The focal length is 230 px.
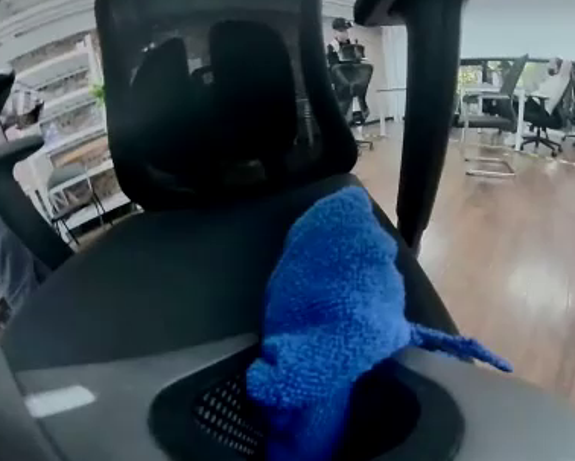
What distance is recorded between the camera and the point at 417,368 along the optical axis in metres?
0.062

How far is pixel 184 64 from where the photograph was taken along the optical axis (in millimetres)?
324

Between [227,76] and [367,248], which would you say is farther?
[227,76]

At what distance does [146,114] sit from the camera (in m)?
0.357

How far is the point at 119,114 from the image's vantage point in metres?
0.356

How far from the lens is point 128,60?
328 millimetres

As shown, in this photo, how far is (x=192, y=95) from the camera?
1.116ft

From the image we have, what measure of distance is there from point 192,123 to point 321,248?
373mm

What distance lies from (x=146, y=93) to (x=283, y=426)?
484 millimetres

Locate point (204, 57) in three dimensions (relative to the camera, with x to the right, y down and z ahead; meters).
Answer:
(-0.143, -0.283, 0.317)

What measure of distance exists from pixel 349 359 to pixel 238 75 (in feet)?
1.301

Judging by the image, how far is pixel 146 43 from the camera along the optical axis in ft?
1.048

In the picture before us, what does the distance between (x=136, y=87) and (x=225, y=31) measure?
0.190 m

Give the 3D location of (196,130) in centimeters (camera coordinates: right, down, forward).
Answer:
(-15.6, -16.8, 36.2)

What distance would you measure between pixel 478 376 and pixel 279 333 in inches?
2.80

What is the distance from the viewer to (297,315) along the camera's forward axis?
0.084 metres

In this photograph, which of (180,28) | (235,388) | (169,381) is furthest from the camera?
(180,28)

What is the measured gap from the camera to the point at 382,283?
8.1cm

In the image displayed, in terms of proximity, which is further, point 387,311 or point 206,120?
point 206,120

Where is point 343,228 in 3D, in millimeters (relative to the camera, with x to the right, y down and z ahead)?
(21, -1, 86)

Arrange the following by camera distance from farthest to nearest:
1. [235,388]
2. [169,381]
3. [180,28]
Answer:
[180,28]
[235,388]
[169,381]

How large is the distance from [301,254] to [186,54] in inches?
16.64

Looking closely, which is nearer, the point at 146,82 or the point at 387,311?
the point at 387,311
